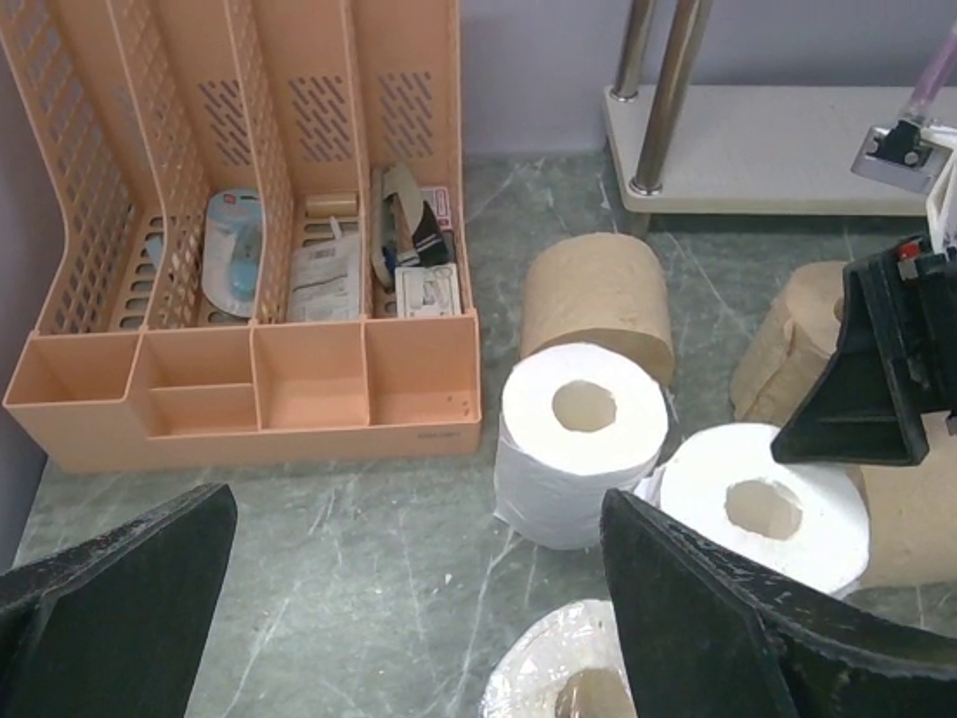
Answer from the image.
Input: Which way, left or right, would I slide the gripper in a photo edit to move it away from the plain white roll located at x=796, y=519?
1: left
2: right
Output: 1: left
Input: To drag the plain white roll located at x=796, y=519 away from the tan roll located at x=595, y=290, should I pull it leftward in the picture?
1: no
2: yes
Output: 1: no
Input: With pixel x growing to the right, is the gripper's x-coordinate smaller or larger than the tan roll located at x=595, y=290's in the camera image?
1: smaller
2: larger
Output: 1: smaller
